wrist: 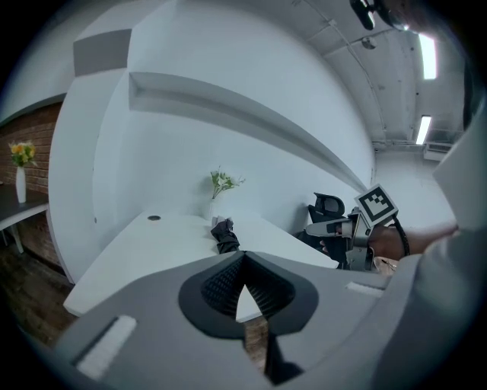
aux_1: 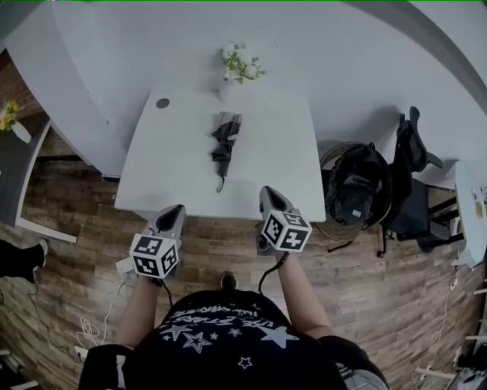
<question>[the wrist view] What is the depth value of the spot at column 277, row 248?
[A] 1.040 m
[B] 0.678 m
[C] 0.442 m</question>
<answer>[C] 0.442 m</answer>
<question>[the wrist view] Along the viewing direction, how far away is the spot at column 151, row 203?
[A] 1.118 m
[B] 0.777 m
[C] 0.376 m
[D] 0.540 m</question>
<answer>[D] 0.540 m</answer>
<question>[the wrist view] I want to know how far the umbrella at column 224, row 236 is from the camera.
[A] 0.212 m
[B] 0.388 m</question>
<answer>[B] 0.388 m</answer>
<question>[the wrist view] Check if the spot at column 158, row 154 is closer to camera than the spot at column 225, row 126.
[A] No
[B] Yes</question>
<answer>[B] Yes</answer>
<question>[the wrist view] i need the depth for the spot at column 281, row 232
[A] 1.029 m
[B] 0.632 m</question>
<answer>[B] 0.632 m</answer>
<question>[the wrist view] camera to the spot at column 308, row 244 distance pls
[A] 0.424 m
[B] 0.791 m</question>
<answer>[B] 0.791 m</answer>
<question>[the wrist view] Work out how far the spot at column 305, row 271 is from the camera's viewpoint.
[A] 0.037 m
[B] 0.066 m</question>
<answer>[B] 0.066 m</answer>
